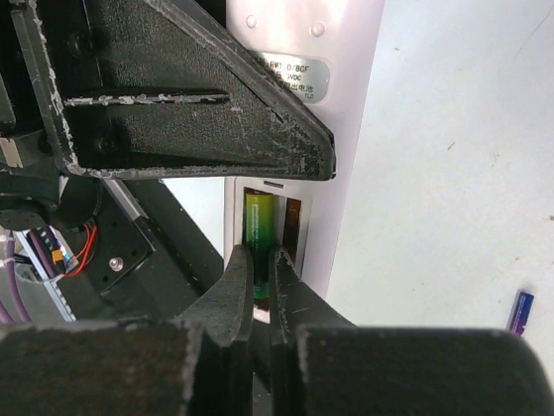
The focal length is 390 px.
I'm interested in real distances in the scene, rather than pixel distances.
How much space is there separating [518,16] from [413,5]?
10.1 cm

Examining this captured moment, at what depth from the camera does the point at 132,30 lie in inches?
4.48

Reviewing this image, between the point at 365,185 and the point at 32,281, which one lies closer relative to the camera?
the point at 365,185

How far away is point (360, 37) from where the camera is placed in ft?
0.366

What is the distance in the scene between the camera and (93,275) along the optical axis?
39.8 cm

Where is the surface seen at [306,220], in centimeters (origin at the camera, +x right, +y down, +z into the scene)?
(1.1, 0.5, 13.9)

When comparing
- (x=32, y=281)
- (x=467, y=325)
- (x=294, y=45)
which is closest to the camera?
(x=294, y=45)

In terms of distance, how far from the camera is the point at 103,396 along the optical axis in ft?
0.100

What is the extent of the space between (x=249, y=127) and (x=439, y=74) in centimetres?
33.9

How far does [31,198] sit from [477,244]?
37.9 cm

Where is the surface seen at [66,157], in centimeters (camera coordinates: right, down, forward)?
(-6.9, -1.7, 12.5)

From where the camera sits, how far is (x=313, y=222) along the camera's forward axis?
139 millimetres

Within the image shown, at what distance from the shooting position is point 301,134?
0.114m

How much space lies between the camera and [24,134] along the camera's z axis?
0.402 feet

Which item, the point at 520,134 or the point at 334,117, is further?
the point at 520,134

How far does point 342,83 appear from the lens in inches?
4.58

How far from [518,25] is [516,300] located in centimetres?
26.6

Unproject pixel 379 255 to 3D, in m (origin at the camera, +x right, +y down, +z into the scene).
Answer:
(0.094, 0.044, 0.360)

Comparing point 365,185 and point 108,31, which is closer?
point 108,31

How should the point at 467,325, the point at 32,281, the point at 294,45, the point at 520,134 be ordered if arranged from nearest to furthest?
the point at 294,45, the point at 467,325, the point at 520,134, the point at 32,281

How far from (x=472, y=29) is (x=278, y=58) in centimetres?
36.9

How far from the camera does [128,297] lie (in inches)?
15.28
